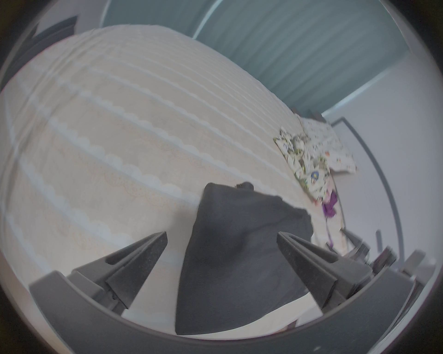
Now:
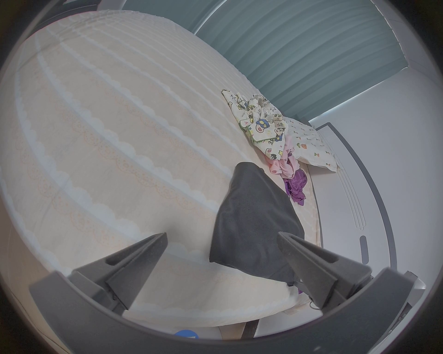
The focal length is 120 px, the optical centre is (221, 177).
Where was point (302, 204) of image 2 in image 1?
[332, 216]
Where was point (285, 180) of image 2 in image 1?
[323, 205]
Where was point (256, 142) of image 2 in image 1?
[311, 192]
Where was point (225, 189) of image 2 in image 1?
hidden
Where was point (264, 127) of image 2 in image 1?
[316, 178]
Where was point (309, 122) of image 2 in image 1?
[322, 115]
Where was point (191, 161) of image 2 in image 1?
hidden
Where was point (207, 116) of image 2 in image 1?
[285, 191]
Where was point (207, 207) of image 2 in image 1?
hidden
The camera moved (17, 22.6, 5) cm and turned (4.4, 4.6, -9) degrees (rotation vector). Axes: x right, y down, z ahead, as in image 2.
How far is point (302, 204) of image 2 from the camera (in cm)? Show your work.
Match in image 1: (332, 216)
Lens distortion: too large to triangulate
Depth ≈ 45.9 cm
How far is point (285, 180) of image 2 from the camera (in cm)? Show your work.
Match in image 1: (323, 205)
Lens distortion: too large to triangulate
Depth ≈ 42.7 cm
